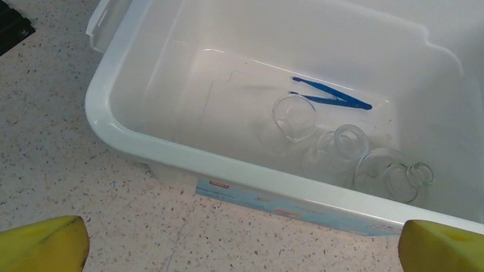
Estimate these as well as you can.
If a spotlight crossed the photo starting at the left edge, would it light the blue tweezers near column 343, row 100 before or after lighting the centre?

After

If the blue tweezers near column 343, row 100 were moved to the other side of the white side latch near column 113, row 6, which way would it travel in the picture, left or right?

Left

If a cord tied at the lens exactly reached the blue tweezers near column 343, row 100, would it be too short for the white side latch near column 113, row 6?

No

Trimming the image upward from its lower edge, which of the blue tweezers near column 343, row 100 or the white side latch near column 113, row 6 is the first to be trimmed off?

The blue tweezers

